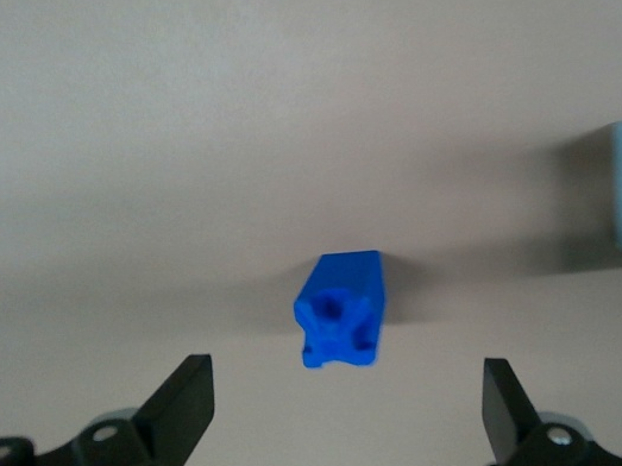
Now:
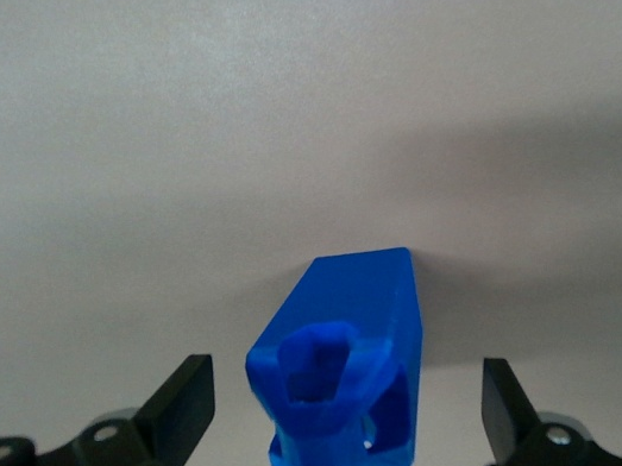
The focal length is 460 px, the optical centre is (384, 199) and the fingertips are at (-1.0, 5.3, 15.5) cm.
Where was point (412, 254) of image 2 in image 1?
[380, 255]
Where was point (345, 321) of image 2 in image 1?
[345, 288]
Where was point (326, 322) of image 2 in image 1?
[335, 288]
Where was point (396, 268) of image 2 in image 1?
[371, 262]
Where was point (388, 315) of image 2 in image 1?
[367, 286]
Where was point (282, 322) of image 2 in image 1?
[310, 288]
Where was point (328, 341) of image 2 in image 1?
[334, 298]
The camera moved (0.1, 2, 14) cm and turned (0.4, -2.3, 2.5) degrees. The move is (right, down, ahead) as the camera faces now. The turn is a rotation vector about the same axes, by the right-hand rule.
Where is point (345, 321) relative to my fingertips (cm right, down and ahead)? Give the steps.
Match in image 1: (345, 288)
Lens distortion: small
With the camera's turn undone = (345, 288) rotated by (-0.4, 2.3, -2.5) degrees = (367, 292)
Parallax in y = 292 − 321 = -29 px
Pixels from centre = 292 − 199 = 93 px
Depth = (focal length × move down − pixels from centre × move ahead) ÷ parallax = (460 × 2 − 93 × 14) ÷ (-29) = (920 − 1302) ÷ (-29) = -382 ÷ (-29) = 13.2 cm
Right of the camera = (x − centre x) × depth ÷ focal length = (345 − 384) × 13.2 ÷ 460 = -1.1 cm
Down from the camera = (y − centre y) × depth ÷ focal length = (321 − 199) × 13.2 ÷ 460 = 3.5 cm
Offset = (right, down, depth) − fingertips = (-1.1, 3.5, 13.2) − (-1.0, 5.3, 15.5) = (-0.1, -1.8, -2.3) cm
Between the fingers? no
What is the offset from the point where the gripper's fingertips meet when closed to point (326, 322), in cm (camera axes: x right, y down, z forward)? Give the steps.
Match in image 1: (335, 288)
Lens distortion: small, but there's too little parallax to triangulate reliably
Estimated depth ≈ 14.1 cm
Right of the camera = (x − centre x) × depth ÷ focal length = (326 − 384) × 14.1 ÷ 460 = -1.8 cm
Down from the camera = (y − centre y) × depth ÷ focal length = (322 − 199) × 14.1 ÷ 460 = 3.8 cm
Offset = (right, down, depth) − fingertips = (-1.8, 3.8, 14.1) − (-1.0, 5.3, 15.5) = (-0.8, -1.5, -1.4) cm
Between the fingers? maybe
